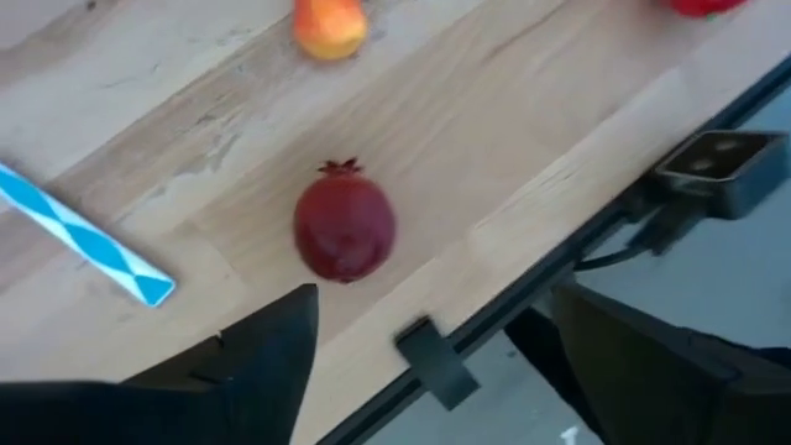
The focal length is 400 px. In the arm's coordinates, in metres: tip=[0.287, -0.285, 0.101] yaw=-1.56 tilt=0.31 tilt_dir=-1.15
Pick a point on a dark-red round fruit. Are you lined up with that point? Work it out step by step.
Dark-red round fruit: at (344, 216)
Where the gripper would land: (379, 238)
Gap right in the image ≈ -0.015 m
Gap up in the image ≈ 0.010 m
Image right, in the arm's axes = (cos(yaw), sin(yaw)) = (cos(-1.56), sin(-1.56)) = (0.011, -1.000)
Image up, in the arm's axes = (-sin(yaw), cos(yaw)) = (1.000, 0.011)
Move = gap right × image right + gap up × image up = -0.015 × (0.011, -1.000) + 0.010 × (1.000, 0.011) = (0.010, 0.015) m
Target = tip + move = (0.287, -0.285) + (0.010, 0.015) = (0.297, -0.270) m
Distance to move = √(0.010² + 0.015²) = 0.018 m
Lined up (within 0.02 m)? 0.018 < 0.02, so yes
